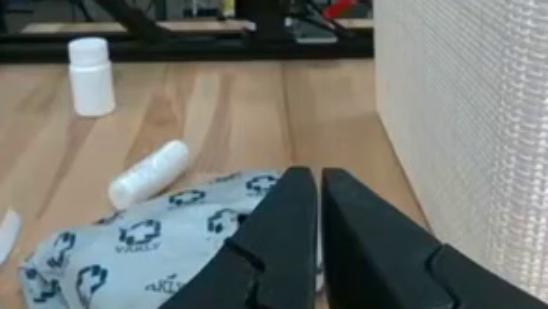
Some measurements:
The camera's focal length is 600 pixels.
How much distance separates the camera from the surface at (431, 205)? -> 40 cm.
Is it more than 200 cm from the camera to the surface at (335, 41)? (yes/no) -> No.
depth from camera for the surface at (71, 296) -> 35 cm.
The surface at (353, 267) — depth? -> 8 cm.
